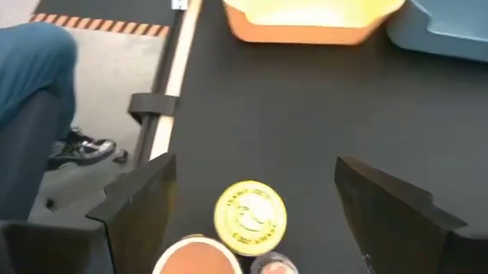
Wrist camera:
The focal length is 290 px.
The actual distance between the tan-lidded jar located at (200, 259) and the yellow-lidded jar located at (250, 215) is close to 4 cm.
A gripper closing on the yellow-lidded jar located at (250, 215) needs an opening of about 5 cm.
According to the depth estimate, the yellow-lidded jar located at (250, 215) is 19 cm from the camera.
